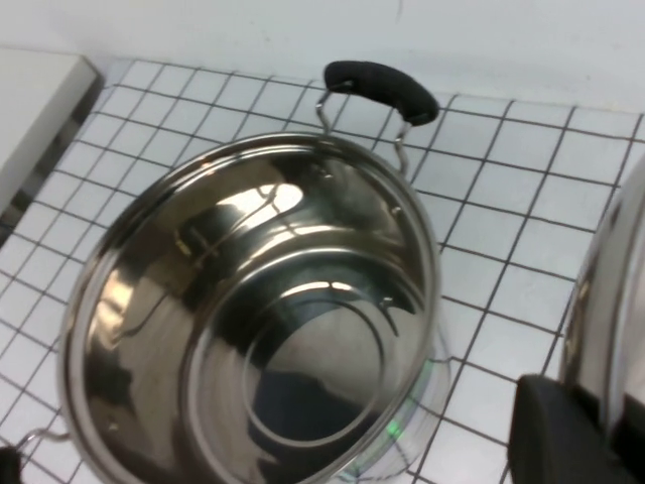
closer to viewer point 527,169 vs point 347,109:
point 527,169
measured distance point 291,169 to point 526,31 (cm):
19
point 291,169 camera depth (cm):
40
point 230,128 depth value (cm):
59
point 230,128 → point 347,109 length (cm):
12
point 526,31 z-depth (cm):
43
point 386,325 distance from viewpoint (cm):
43
